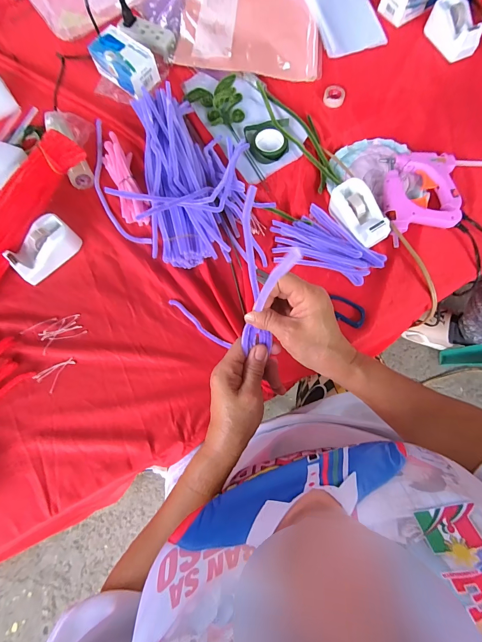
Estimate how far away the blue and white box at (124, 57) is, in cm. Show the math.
Opposite edges: (94, 39), (156, 85)
True size ≈ 13.7 cm
Apparent size = √((156 − 94)² + (85 − 39)²) = 77 px
Focal length ≈ 300 px
Distance = focal length × true size / apparent size = 300 × 13.7 / 77 = 53.4 cm
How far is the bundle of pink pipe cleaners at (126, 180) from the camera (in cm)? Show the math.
Opposite edges: (109, 132), (140, 226)
True size ≈ 15.9 cm
Apparent size = √((140 − 109)² + (226 − 132)²) = 99 px
Distance = focal length × true size / apparent size = 300 × 15.9 / 99 = 48.2 cm
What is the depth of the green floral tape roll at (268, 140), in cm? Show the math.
Opposite edges: (260, 123), (274, 162)
True size ≈ 6.9 cm
Apparent size = √((274 − 260)² + (162 − 123)²) = 41 px
Distance = focal length × true size / apparent size = 300 × 6.9 / 41 = 50.5 cm
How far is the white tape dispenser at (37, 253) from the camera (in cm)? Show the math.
Opposite edges: (18, 274), (68, 225)
True size ≈ 10.5 cm
Apparent size = √((68 − 18)² + (274 − 225)²) = 70 px
Distance = focal length × true size / apparent size = 300 × 10.5 / 70 = 45.0 cm
